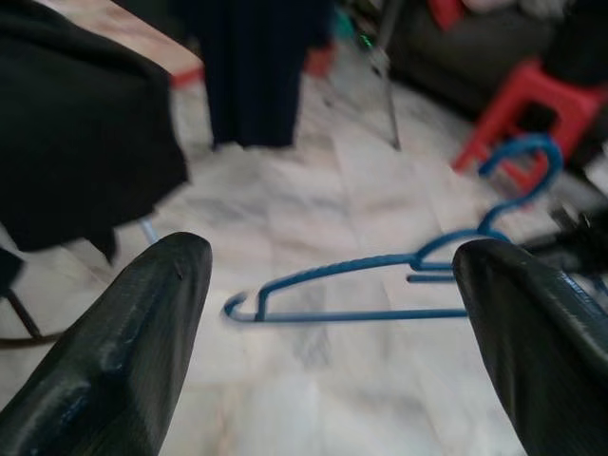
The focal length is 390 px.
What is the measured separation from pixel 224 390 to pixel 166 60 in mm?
716

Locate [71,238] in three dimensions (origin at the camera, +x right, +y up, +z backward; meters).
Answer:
(-0.218, -0.010, -0.357)

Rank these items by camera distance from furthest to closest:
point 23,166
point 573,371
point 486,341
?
point 23,166
point 486,341
point 573,371

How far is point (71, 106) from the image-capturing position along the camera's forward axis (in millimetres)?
304

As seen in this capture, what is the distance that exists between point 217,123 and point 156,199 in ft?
2.82

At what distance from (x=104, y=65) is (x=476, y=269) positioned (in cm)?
36.1

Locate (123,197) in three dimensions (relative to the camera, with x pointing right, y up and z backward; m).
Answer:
(-0.176, 0.030, -0.371)

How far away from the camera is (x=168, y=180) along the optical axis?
1.320ft

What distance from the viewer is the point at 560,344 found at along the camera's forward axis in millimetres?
62

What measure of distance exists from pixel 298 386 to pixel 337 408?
100 millimetres

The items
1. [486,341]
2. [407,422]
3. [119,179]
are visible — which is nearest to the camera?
[486,341]

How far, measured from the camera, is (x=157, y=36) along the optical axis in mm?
427

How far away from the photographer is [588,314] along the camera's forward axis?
0.06 metres

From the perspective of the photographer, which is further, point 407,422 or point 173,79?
point 407,422

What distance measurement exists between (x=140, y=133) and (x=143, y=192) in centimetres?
6.2

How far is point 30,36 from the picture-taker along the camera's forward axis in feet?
1.08

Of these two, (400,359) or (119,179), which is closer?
(119,179)

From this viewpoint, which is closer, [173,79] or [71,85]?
[71,85]

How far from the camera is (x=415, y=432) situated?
0.86 metres

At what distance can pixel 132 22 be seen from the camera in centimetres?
44.3

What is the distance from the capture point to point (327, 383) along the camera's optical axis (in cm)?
90.3

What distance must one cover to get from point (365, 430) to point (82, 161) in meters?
0.80

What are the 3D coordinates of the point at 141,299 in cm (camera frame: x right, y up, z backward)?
(-2.8, -1.2, -6.6)
